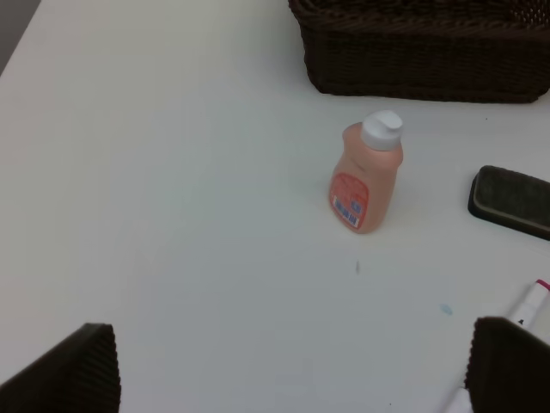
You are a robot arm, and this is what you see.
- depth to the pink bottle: 366 mm
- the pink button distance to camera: not in frame
